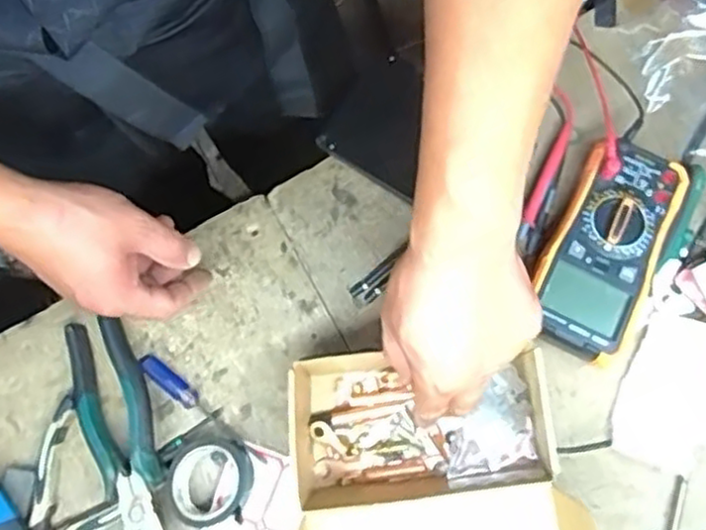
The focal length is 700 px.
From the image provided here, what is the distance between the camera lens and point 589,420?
21.53 inches

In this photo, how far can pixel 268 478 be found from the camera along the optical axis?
0.56 m

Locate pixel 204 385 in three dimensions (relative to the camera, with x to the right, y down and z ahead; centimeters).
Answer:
(-11.6, 9.4, 57.8)

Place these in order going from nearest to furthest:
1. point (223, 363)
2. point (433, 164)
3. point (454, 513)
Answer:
point (433, 164) → point (454, 513) → point (223, 363)

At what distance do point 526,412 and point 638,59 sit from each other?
31.6 cm

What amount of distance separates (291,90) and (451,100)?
25.9cm

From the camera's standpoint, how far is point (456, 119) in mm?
352

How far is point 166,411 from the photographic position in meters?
0.58

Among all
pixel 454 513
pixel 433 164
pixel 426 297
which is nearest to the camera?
pixel 433 164

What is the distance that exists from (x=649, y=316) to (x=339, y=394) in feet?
0.83

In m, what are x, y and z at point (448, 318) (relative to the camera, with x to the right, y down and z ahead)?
(0.058, 0.030, 0.416)

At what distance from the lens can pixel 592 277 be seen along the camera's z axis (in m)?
0.53

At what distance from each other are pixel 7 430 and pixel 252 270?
0.23 m

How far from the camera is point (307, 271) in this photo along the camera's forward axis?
588 mm

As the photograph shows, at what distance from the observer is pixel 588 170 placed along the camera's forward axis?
21.68 inches

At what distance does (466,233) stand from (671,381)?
0.26m

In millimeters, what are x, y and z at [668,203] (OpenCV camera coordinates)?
(251, -50, 532)

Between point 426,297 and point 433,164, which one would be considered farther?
point 426,297

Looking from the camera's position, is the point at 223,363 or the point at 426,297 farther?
the point at 223,363

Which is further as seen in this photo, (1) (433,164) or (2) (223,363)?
(2) (223,363)

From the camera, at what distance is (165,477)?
0.55 metres

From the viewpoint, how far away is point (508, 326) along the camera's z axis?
1.399ft

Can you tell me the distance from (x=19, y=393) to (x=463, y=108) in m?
0.44
